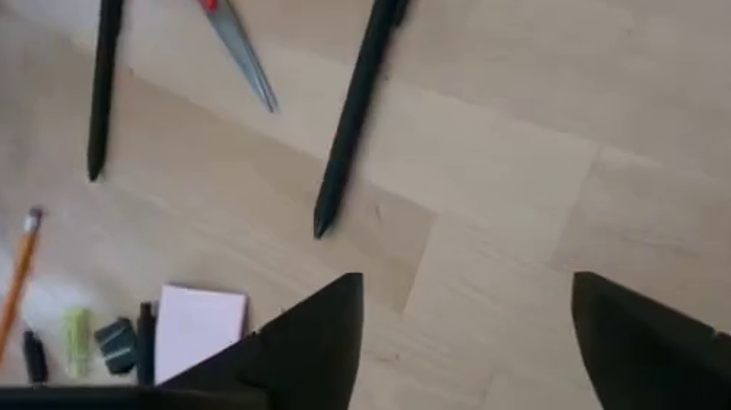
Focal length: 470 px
Query: For the next grasp on the black pen seen at (378, 28), shift left or shift right? Tell me briefly.
Result: Left, judging by the image.
Query: Estimate how far from the lens the orange pencil seen at (31, 228) is. Tell me briefly.
Result: 39.3 centimeters from the camera.
Query: What distance along the pointing axis separates the jaws from the black pen seen at (378, 28)? Tell me briefly.
Result: 12.5 centimeters from the fingertips.
